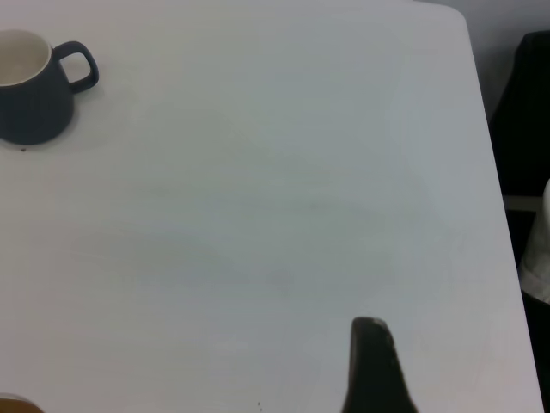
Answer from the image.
> For point (180, 329) and point (150, 67), which is farther from the camera?
Point (150, 67).
> What distance is there between point (88, 167) and point (524, 394)? I need it in m. Round it.
Approx. 0.46 metres.
> Check whether the distance from the camera to point (524, 394) exceeds 1 metre.
No.
> In terms of depth, which comes first from the camera: point (88, 167) or point (210, 70)?
Point (88, 167).
> Camera-to-point (432, 249) range? I need it in m. Round it.
Approx. 0.52 metres.
> Could you work out the distance between point (150, 67) and point (180, 329)? I need it in m. Round it.
Approx. 0.31 metres.
